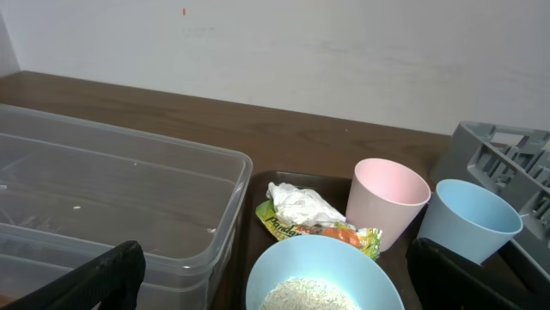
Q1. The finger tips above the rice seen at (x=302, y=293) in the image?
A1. Yes.

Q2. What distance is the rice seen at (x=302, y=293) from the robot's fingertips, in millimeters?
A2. I estimate 170 millimeters.

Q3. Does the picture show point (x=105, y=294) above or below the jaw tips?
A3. In the picture, point (x=105, y=294) is below the jaw tips.

